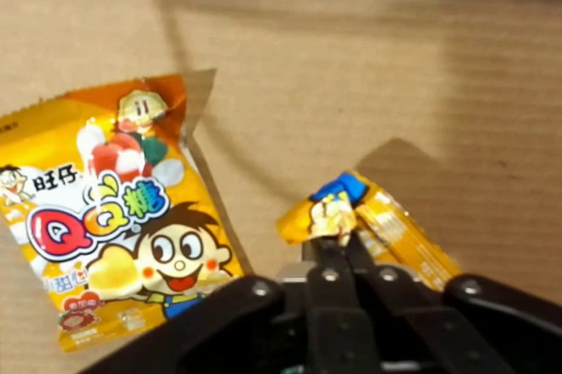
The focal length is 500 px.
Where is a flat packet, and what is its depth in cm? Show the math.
Position in the image: (104, 213)
Opposite edges: (17, 242), (199, 179)
Size in pixels = sqrt((199 - 17)**2 + (242 - 179)**2) = 193 px
True size ~ 7.7 cm
Distance = focal length * true size / size in pixels = 500 * 7.7 / 193 = 19.9 cm
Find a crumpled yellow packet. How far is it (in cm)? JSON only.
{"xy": [377, 217], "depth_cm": 16.2}
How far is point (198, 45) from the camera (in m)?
0.211
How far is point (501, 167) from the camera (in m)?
0.225
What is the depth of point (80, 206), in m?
0.201
